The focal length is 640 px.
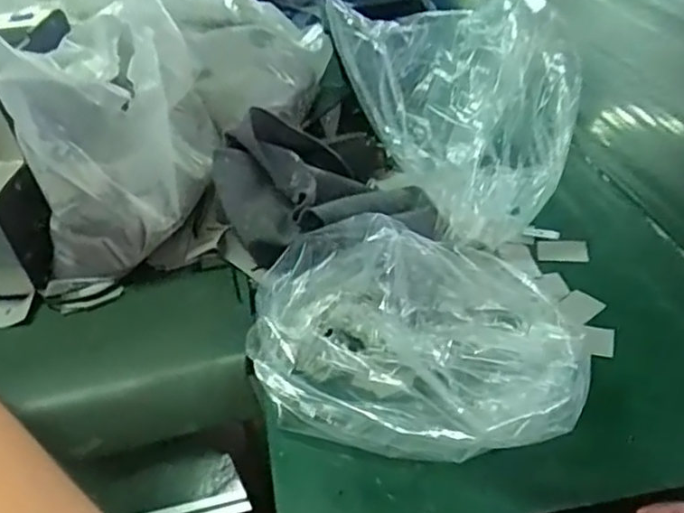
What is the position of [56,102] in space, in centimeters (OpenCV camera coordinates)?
(-17.4, -9.4, 39.7)

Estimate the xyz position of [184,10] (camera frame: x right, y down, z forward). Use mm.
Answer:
(-138, -216, 574)

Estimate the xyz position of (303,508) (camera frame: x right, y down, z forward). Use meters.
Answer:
(-0.019, 0.124, 0.315)

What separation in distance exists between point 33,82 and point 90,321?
6.08 inches

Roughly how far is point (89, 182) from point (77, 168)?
0.038ft

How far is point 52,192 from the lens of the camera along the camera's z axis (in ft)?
1.40

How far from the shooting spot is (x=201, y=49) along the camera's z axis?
0.57m

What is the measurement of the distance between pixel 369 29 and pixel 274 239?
155 mm

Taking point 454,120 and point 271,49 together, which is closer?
point 454,120

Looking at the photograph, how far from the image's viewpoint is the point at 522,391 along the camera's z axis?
0.29m

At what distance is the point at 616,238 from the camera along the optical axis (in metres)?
0.45

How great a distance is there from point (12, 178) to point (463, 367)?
13.12 inches

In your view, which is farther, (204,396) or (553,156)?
(553,156)

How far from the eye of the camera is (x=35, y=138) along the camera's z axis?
0.41m

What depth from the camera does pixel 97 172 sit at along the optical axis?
0.42 meters

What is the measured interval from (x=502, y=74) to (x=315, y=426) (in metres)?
0.28

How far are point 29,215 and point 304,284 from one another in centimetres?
21.1

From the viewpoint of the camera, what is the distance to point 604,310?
392 millimetres

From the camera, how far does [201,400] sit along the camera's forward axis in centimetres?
37.8

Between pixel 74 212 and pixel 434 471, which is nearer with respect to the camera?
pixel 434 471

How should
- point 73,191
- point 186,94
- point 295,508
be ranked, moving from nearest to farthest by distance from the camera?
point 295,508, point 73,191, point 186,94

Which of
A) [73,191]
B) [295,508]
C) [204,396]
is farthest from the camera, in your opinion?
[73,191]

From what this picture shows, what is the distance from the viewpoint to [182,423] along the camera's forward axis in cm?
37.1
